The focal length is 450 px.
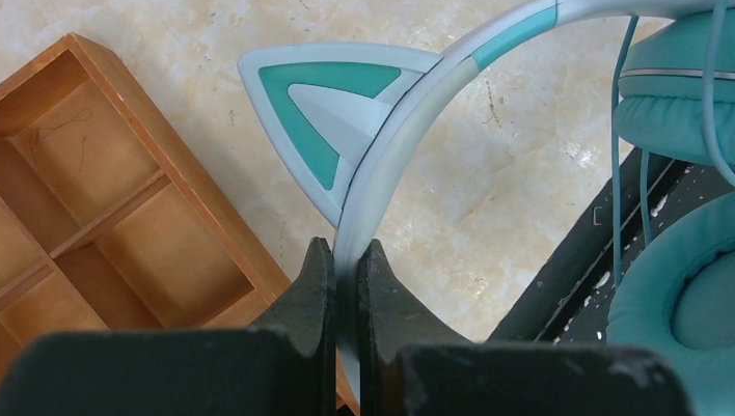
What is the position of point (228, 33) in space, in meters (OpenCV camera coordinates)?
(-0.089, -0.112, 0.280)

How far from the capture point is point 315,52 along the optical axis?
0.362ft

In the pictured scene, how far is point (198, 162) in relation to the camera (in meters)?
0.287

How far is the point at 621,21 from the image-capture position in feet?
0.973

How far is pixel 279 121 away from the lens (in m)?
0.115

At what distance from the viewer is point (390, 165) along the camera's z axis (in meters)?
0.117

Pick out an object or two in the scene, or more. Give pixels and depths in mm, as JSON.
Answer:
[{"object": "headband", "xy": [392, 141], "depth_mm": 115}, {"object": "headphones", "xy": [693, 100], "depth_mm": 114}]

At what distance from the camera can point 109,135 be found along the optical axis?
0.914 feet

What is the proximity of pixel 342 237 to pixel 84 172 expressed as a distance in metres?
0.239

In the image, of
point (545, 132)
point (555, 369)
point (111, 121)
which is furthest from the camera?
point (545, 132)

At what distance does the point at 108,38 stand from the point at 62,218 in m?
0.118

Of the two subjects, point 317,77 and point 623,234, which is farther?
point 623,234

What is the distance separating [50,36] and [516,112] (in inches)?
12.02

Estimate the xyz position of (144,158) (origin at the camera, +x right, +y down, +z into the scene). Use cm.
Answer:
(-14.4, -3.2, 28.2)

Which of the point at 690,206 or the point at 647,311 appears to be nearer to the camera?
the point at 647,311

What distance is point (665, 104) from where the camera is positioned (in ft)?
0.393

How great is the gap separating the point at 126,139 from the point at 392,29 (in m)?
0.186

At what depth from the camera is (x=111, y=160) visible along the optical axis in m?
0.281
